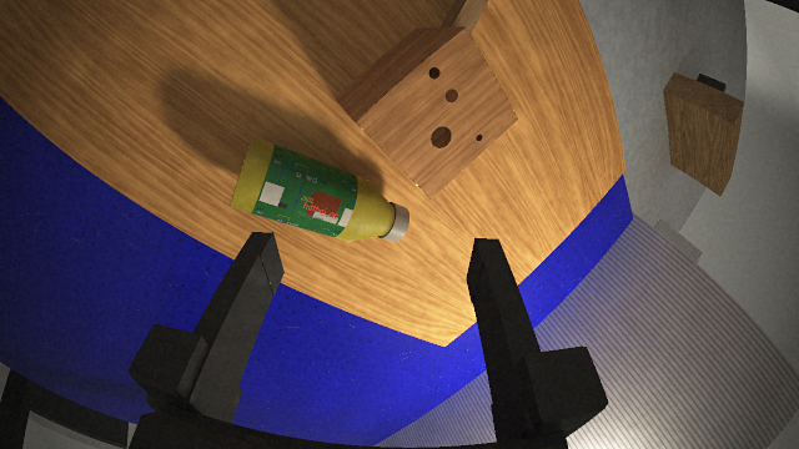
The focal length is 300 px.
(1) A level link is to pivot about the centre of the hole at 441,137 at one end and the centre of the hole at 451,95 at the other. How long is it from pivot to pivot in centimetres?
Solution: 2.5 cm
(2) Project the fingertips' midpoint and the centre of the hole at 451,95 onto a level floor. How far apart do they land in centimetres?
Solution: 7.9 cm
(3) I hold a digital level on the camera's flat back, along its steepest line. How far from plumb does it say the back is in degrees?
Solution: 50 deg
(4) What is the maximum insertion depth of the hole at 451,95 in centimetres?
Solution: 0.3 cm
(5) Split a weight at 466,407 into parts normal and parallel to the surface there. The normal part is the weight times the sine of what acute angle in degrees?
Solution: 0 deg
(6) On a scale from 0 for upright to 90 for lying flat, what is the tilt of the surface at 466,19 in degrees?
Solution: 89 deg
